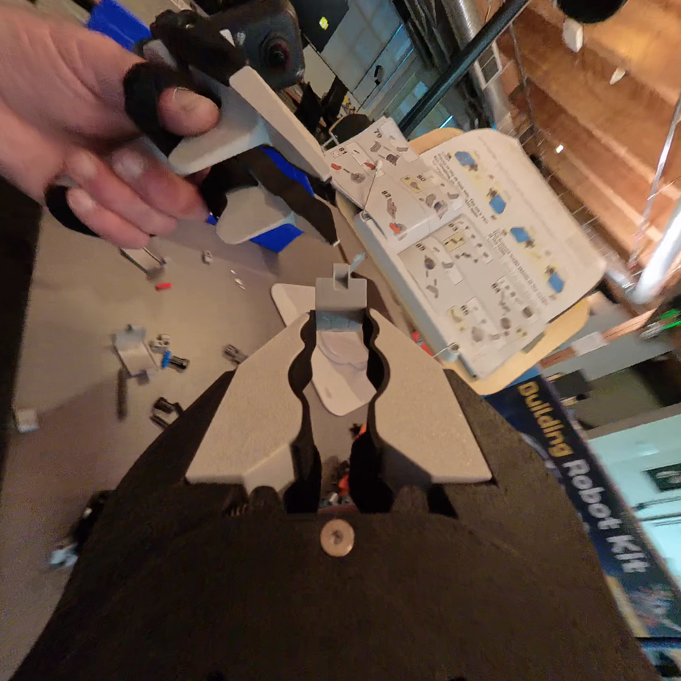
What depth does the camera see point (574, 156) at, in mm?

4771 millimetres.

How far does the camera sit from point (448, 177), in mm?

390 millimetres.

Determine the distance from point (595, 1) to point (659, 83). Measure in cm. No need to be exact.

309 centimetres.

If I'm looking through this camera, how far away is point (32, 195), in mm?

165 millimetres.

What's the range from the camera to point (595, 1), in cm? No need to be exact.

76 centimetres.

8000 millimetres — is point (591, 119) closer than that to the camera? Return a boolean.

True

